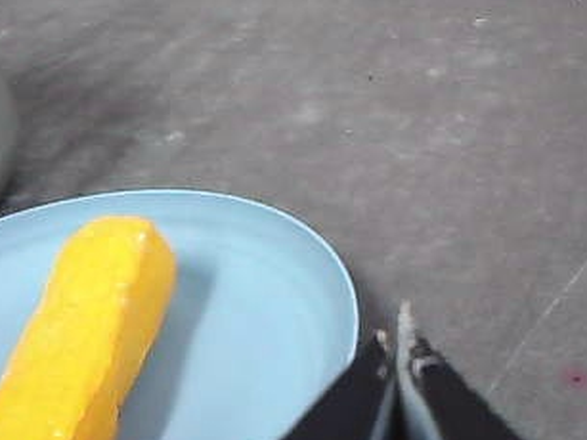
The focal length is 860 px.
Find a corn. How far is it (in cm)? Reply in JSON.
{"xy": [46, 439], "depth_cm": 24.6}
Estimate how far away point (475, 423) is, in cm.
9.9
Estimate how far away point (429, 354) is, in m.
0.122
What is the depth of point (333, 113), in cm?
48.7
